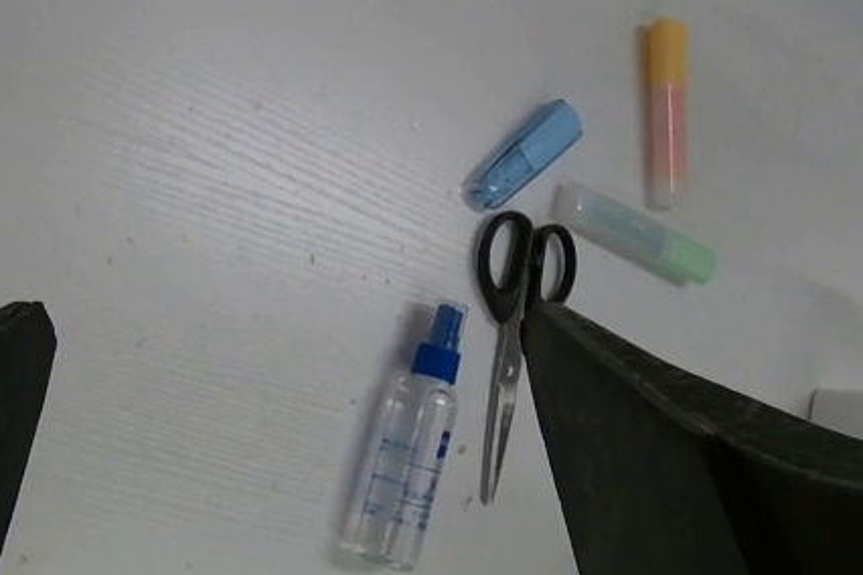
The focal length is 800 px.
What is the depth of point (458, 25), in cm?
43.7
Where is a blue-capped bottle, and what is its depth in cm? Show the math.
Pixel: (389, 509)
Opposite edges: (376, 561), (446, 303)
Apparent span = √((446 - 376)² + (561 - 303)²) = 267 px
True span ≈ 12.8 cm
Distance = focal length × true span / apparent span = 800 × 12.8 / 267 = 38.4 cm
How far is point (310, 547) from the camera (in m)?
0.375
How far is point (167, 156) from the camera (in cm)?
36.1
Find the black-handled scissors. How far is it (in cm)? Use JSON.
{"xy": [511, 292], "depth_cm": 43.1}
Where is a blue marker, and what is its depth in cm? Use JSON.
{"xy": [552, 128], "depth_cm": 44.2}
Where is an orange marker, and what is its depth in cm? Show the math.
Pixel: (665, 57)
Opposite edges: (667, 19), (667, 207)
Apparent span = 207 - 19 = 188 px
True span ≈ 11.6 cm
Distance = focal length × true span / apparent span = 800 × 11.6 / 188 = 49.4 cm
